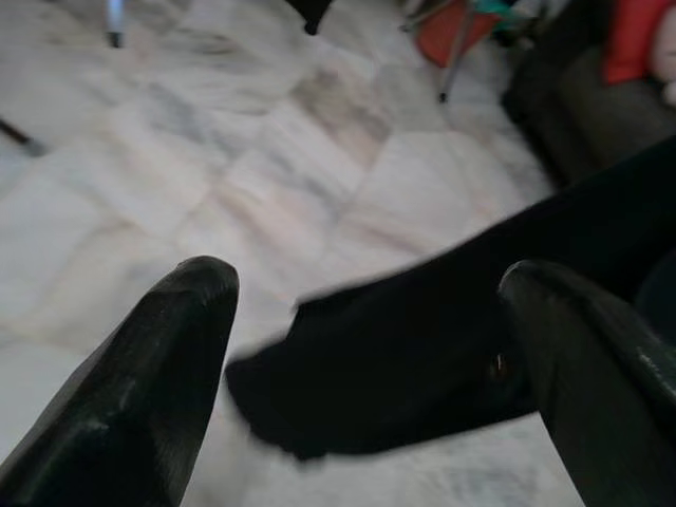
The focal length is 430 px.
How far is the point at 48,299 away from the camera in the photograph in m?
0.66

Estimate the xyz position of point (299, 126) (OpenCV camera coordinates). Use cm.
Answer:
(-10.5, -31.5, 104.3)

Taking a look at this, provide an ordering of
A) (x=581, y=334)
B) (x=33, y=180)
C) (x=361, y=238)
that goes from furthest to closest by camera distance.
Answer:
(x=361, y=238) > (x=33, y=180) > (x=581, y=334)

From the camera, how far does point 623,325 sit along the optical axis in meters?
0.07

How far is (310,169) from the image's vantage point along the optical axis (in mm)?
989

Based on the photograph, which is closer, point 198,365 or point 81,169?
point 198,365

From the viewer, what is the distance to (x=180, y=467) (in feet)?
0.24

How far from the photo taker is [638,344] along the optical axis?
0.06m

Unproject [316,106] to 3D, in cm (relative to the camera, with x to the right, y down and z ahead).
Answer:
(-6.7, -38.7, 110.7)

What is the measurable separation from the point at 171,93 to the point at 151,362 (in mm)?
983

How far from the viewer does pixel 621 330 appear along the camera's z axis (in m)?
0.07

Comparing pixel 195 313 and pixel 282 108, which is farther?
pixel 282 108

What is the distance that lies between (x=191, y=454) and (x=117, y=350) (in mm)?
29

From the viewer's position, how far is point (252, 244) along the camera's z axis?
832mm

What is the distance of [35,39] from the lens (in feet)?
2.70

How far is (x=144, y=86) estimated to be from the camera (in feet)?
2.91

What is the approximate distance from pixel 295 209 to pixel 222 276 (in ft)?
2.75

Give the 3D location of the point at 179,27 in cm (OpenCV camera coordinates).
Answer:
(-39.2, -54.5, 101.6)

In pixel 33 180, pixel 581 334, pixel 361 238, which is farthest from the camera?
pixel 361 238

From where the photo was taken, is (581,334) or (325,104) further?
(325,104)

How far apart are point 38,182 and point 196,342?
33.41 inches

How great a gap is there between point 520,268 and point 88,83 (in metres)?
0.98

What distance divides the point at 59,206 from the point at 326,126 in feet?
2.04
